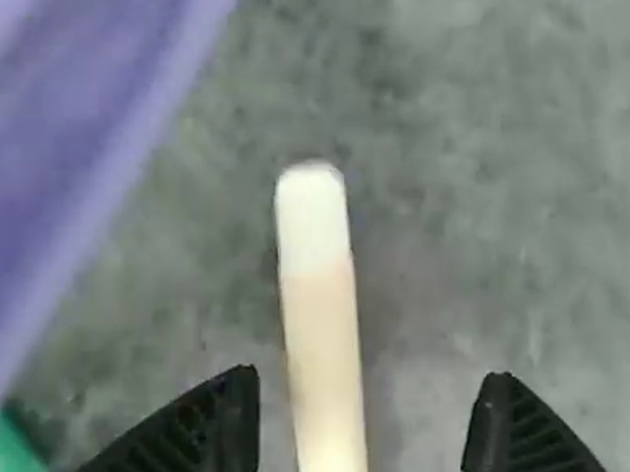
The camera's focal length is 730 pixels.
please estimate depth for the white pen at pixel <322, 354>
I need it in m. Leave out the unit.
0.123
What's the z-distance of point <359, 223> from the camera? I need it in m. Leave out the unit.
0.123
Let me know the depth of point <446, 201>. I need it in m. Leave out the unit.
0.122
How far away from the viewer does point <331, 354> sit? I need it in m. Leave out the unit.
0.123
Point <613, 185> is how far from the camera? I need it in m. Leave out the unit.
0.121
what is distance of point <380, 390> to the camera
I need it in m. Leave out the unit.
0.134
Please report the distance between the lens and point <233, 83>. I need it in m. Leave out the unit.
0.116
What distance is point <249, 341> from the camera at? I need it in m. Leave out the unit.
0.131
